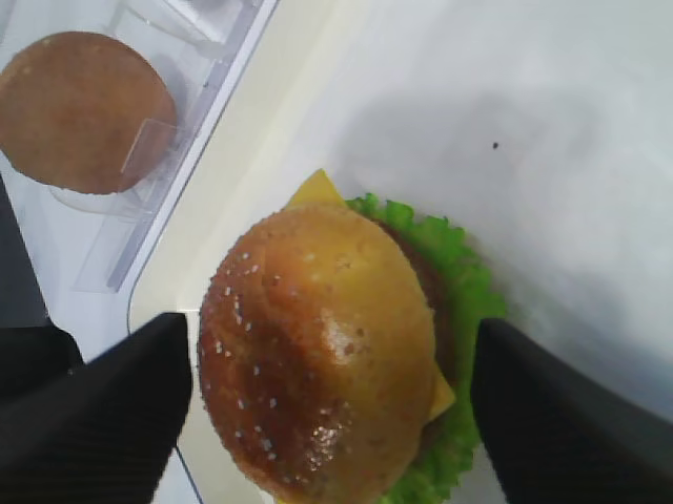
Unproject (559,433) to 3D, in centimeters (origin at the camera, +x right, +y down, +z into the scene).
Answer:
(3.4, 3.1, 8.0)

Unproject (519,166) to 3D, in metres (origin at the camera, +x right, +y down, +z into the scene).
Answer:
(0.064, -0.025, 0.183)

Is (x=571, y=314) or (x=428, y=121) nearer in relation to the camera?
(x=571, y=314)

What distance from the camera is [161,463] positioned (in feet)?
0.345

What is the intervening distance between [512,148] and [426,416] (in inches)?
3.94

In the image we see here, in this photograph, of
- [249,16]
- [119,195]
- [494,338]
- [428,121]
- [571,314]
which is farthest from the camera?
[119,195]

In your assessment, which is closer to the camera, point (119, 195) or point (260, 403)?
point (260, 403)

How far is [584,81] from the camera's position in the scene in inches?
6.76

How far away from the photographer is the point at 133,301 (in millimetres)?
304

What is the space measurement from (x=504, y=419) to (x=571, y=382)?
0.80 inches

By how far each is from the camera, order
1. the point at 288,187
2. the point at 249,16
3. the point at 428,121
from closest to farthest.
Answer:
the point at 428,121 → the point at 288,187 → the point at 249,16

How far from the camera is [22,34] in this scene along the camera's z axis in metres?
0.583

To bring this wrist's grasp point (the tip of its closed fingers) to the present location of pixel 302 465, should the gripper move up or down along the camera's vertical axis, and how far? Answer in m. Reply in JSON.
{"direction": "down", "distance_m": 0.035}

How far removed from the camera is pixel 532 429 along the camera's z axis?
91 millimetres

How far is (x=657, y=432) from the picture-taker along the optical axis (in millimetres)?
72

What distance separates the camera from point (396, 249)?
150 millimetres

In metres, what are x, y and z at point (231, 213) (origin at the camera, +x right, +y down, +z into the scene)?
(-0.061, -0.013, 0.290)

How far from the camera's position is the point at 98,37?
0.282 metres

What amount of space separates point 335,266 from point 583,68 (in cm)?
11.0

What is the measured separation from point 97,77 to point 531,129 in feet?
0.764

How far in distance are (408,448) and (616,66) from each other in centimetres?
13.5

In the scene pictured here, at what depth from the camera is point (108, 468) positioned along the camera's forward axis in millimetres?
82

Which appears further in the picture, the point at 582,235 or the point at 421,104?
the point at 421,104

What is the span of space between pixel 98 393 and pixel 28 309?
474 mm

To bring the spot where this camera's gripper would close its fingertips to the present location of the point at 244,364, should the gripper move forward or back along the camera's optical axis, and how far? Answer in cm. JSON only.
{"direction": "forward", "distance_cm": 2.3}

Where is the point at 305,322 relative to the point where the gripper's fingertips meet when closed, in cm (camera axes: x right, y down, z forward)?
(-0.9, -0.2, 1.3)

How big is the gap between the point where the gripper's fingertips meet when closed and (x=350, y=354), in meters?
0.010
